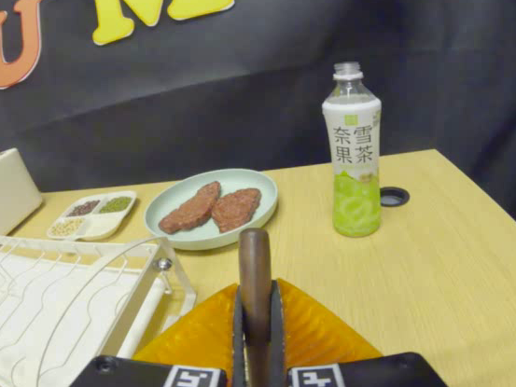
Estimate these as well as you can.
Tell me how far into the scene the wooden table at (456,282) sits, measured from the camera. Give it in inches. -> About 9.1 inches
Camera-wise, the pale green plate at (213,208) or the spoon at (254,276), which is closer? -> The spoon
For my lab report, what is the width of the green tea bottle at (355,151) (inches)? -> About 2.0 inches
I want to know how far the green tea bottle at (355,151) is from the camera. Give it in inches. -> About 11.6 inches
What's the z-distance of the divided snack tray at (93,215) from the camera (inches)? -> About 18.2 inches
